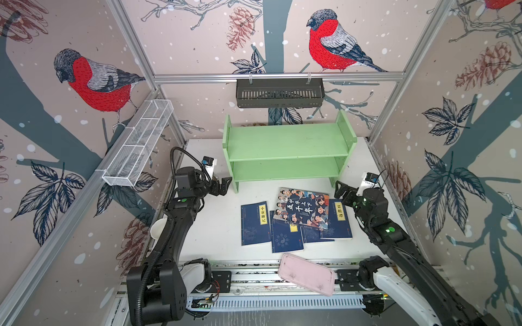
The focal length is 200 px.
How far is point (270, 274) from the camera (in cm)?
77.1
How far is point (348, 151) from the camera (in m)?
0.796
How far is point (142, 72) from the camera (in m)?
0.899
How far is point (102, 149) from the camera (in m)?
0.700
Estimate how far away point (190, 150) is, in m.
1.224
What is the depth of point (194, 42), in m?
0.851
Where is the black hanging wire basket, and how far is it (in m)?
(283, 93), 1.074 m
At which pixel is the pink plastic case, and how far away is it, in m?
(304, 272), 0.737 m
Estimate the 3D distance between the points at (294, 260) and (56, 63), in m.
0.980
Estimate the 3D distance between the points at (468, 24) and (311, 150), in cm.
64.6
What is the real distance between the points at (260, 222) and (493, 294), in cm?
77.7
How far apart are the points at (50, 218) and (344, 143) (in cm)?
97.6
